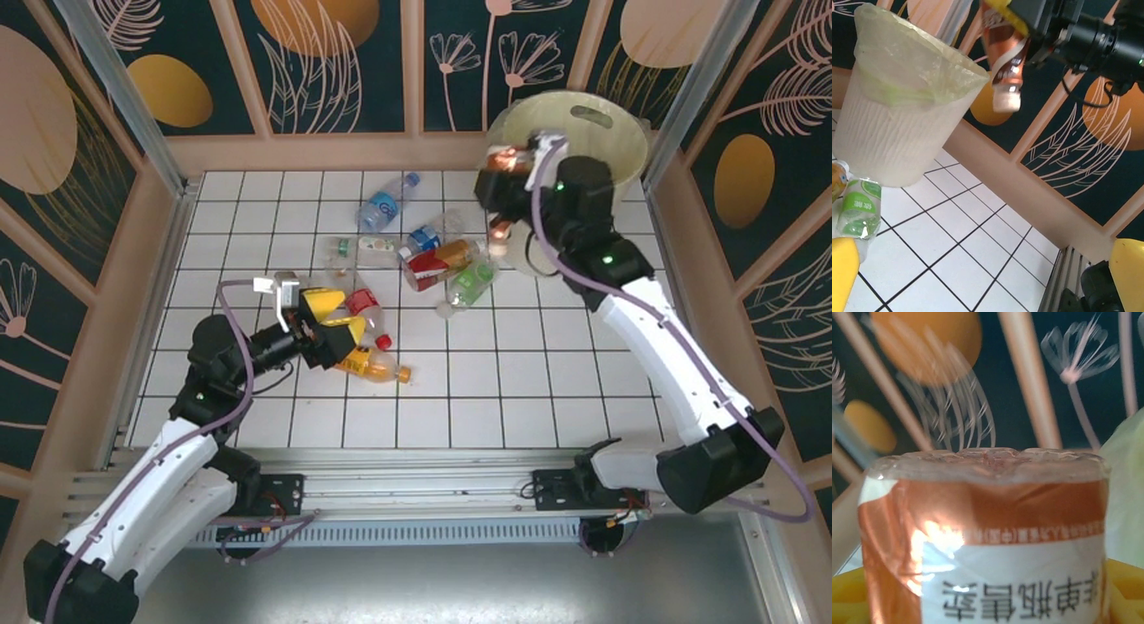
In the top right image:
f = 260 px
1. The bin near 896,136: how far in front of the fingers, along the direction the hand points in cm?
approximately 36.5 centimeters
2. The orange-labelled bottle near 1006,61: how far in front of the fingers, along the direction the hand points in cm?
approximately 24.2 centimeters
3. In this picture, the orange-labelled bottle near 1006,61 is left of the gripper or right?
right
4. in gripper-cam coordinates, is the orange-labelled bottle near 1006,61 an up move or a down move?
up
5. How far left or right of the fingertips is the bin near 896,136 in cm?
left by 15.5 centimeters
